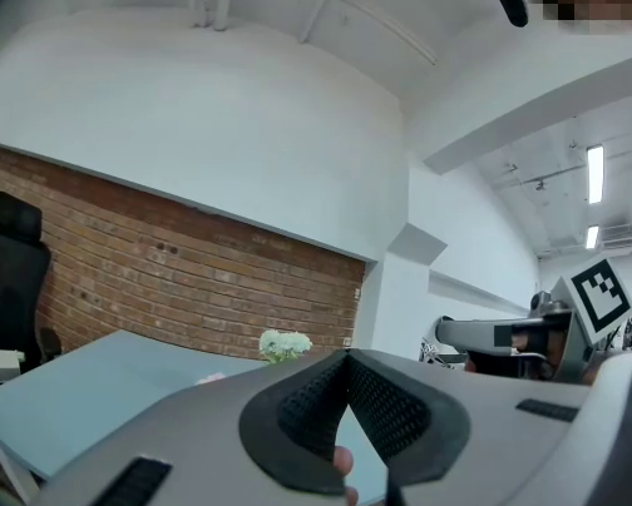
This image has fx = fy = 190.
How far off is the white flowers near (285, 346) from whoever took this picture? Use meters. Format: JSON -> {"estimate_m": 0.471}
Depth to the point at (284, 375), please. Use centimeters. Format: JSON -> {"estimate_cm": 7.6}
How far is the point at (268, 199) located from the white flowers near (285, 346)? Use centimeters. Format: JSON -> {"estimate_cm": 67.5}
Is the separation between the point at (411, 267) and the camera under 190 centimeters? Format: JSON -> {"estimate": true}
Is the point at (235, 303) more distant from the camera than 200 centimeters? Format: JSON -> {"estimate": false}
